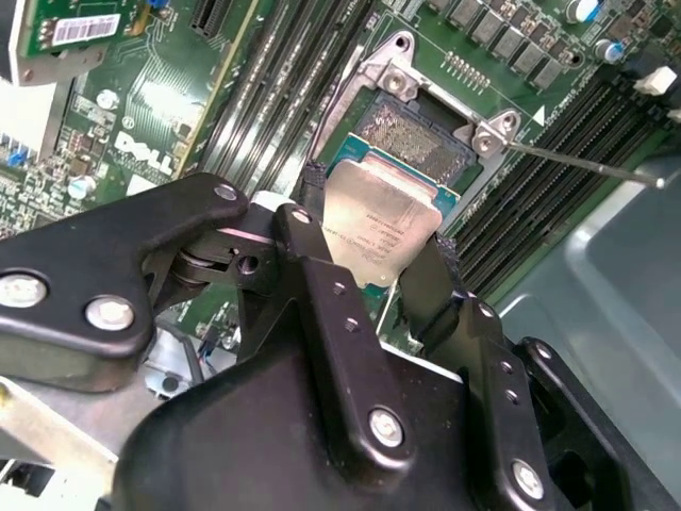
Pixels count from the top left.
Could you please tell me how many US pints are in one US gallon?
There are eight US pints in one US gallon.
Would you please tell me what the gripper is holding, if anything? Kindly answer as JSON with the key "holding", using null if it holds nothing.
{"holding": "CPU"}
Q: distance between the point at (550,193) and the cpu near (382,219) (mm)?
93
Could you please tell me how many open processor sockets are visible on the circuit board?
There is one open processor socket visible.
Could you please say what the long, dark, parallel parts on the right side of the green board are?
Memory (RAM) slots
